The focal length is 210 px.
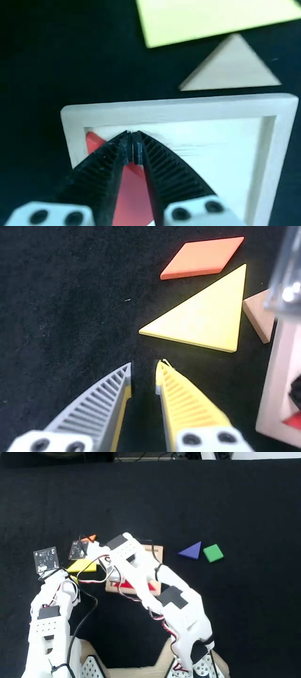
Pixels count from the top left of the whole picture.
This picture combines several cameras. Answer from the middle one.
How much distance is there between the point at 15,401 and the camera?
0.434ft

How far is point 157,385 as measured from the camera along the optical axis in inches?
4.64

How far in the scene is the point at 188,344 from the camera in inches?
5.84

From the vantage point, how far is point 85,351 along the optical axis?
143 mm

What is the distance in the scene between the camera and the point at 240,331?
0.501 ft

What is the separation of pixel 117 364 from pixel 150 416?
39 mm

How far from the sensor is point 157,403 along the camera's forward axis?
5.42 inches

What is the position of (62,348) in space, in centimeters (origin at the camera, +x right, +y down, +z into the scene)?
(-5.5, 0.8, 14.2)

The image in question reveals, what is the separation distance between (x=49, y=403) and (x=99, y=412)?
6.0 cm

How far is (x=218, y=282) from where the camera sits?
153 mm

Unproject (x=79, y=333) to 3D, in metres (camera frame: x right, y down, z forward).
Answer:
(-0.044, -0.002, 0.145)

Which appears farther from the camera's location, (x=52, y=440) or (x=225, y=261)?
(x=225, y=261)

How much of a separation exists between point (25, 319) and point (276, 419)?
17.4 cm

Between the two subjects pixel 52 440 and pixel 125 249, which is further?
pixel 125 249

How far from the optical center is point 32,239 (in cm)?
16.0

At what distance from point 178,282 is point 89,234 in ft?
0.26

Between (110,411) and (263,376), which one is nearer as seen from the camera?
(110,411)
